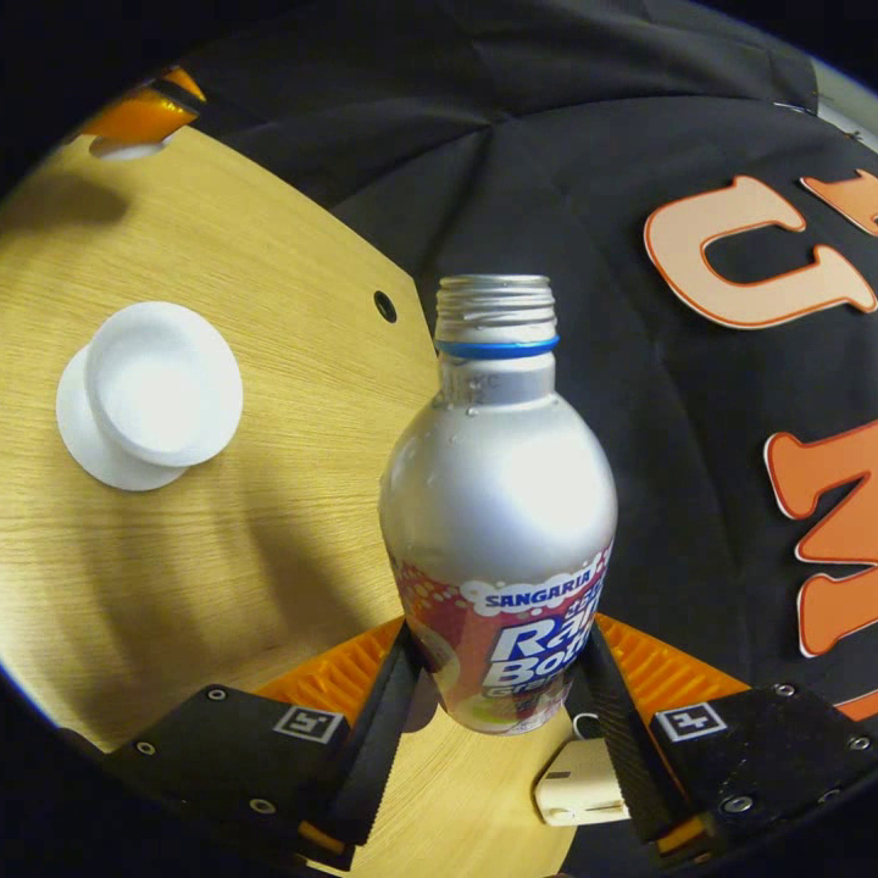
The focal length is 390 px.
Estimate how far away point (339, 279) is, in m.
0.430
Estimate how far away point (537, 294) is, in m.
0.075
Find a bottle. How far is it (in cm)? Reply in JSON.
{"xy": [495, 485], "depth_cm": 7.5}
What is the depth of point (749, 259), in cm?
39.1
